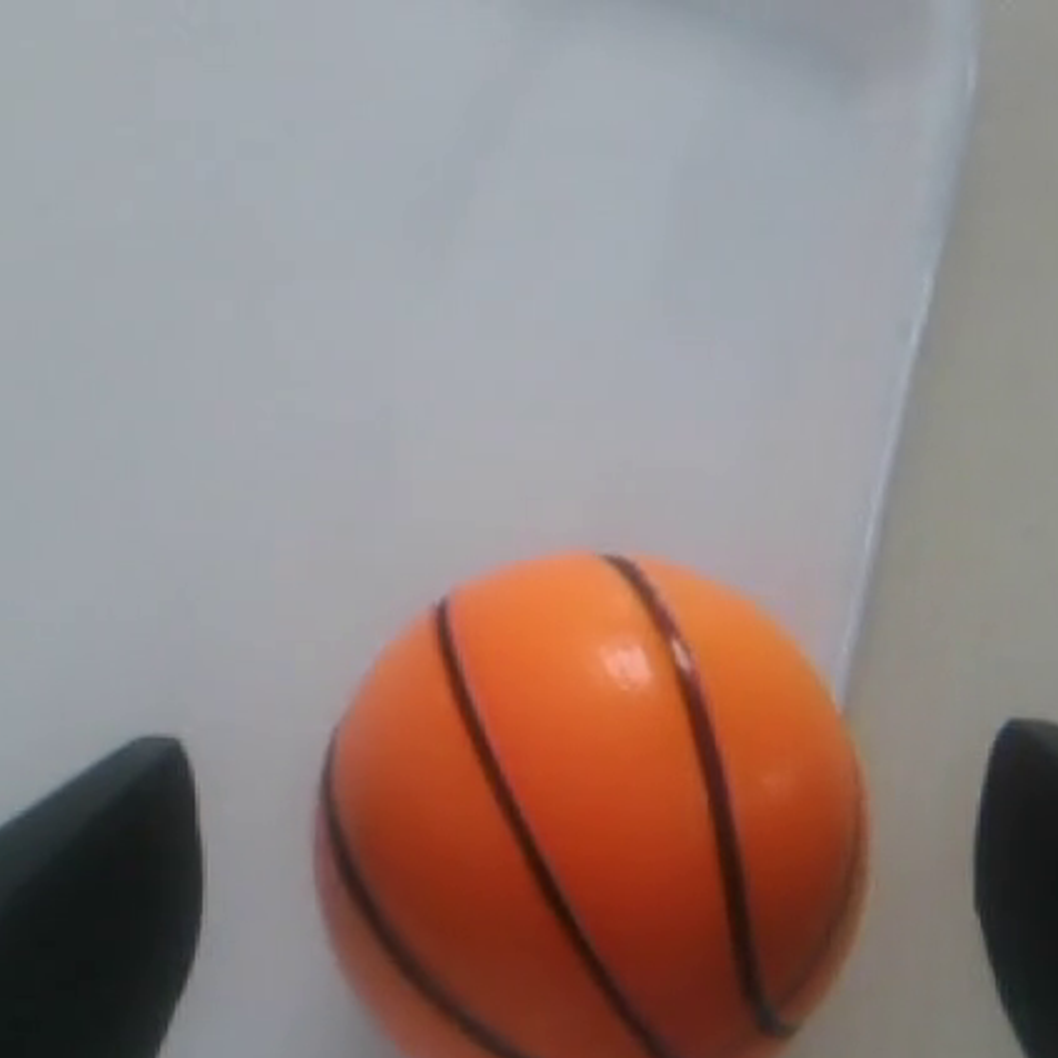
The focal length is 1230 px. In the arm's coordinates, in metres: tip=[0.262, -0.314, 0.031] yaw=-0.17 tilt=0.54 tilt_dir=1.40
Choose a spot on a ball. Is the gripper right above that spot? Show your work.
Ball: at (589, 839)
Where the gripper would land: (607, 873)
Error right in the picture ~ -0.002 m
Error up in the picture ~ 0.004 m
Picture right, in the arm's axes = (cos(yaw), sin(yaw)) = (cos(-0.17), sin(-0.17)) = (0.986, -0.169)
Picture up, in the arm's axes = (-sin(yaw), cos(yaw)) = (0.169, 0.986)
Move = error right * picture right + error up * picture up = -0.002 * (0.986, -0.169) + 0.004 * (0.169, 0.986) = (-0.001, 0.004) m
New position = tip + move = (0.262, -0.314) + (-0.001, 0.004) = (0.261, -0.310) m
Distance to move = sqrt((-0.001)**2 + 0.004**2) = 0.004 m
Lined up (within 0.02 m)? 0.004 < 0.02, so yes
